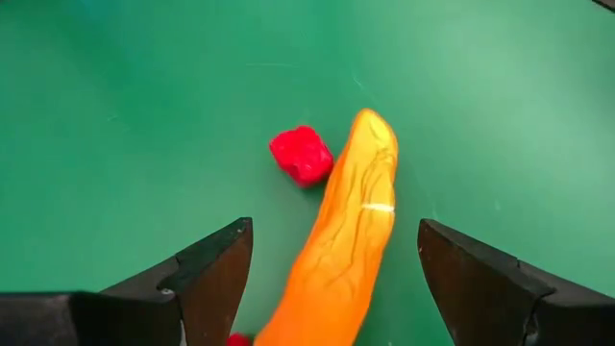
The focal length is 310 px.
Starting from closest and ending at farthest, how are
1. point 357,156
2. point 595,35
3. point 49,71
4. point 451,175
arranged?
point 357,156
point 451,175
point 595,35
point 49,71

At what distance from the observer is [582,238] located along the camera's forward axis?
0.132 metres

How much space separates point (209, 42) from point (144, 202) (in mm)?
128

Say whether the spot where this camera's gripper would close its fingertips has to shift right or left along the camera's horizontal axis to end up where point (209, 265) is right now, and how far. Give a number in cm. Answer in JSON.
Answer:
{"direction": "left", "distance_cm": 3.2}

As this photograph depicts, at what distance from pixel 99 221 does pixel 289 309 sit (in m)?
0.131

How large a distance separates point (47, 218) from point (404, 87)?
22.2 centimetres

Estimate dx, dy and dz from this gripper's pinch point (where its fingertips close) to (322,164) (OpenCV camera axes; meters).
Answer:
(-0.004, -0.025, 0.039)

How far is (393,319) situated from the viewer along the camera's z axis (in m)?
0.129

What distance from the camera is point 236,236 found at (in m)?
0.084

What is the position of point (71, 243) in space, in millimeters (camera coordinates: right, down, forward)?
(-131, 37, 169)

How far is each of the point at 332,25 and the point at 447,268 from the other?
187 millimetres

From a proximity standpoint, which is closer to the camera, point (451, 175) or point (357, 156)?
point (357, 156)

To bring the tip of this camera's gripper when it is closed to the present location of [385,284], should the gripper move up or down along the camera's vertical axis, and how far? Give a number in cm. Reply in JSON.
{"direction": "down", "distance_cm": 2.8}

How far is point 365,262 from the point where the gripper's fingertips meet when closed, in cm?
1.7

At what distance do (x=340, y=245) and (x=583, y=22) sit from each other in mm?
205

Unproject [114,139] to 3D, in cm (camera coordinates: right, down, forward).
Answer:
(-12.7, -2.4, 20.0)

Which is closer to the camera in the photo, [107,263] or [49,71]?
[107,263]

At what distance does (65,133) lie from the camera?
210 millimetres

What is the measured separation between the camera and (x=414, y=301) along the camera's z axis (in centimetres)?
13.1

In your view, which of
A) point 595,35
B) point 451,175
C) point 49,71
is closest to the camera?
point 451,175

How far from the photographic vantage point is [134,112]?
0.683 feet

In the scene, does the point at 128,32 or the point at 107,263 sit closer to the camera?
the point at 107,263

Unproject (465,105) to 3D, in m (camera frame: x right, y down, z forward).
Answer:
(0.086, -0.040, 0.172)

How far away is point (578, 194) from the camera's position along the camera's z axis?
0.463 feet

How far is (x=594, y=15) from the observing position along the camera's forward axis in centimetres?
18.7

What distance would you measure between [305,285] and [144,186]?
0.399 ft

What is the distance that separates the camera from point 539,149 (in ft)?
0.503
